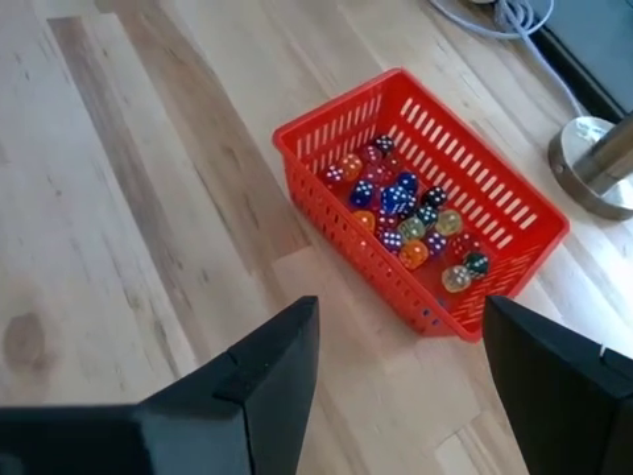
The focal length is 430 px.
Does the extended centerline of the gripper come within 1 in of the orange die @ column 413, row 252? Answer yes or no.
No.
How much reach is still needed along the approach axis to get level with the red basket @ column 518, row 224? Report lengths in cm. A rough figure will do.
Around 17 cm.
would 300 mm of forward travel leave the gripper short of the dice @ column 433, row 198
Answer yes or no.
No.
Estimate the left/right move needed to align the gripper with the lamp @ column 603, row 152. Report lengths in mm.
Right: 185 mm.
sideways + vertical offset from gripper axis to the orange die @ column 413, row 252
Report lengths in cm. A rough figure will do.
Right: 2 cm, then down: 5 cm.
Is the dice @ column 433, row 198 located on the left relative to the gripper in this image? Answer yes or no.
No.
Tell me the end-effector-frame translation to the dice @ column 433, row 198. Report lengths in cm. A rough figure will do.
Right: 3 cm, then down: 2 cm, then forward: 19 cm.
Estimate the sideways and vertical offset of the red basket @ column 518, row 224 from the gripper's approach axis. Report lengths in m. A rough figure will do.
Right: 0.09 m, then down: 0.04 m.
